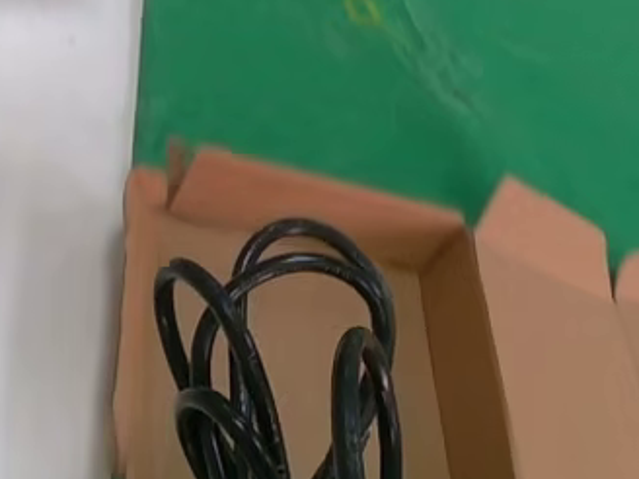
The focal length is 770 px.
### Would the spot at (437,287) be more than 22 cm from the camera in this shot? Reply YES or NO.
YES

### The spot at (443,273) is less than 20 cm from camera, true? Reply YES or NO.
NO

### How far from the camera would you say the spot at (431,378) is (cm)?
Its depth is about 46.4 cm.

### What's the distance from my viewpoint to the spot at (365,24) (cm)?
Somewhere near 60.6 cm.

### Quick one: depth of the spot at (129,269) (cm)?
Approximately 35.8 cm.

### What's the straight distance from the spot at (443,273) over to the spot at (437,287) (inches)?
0.4 in or so.

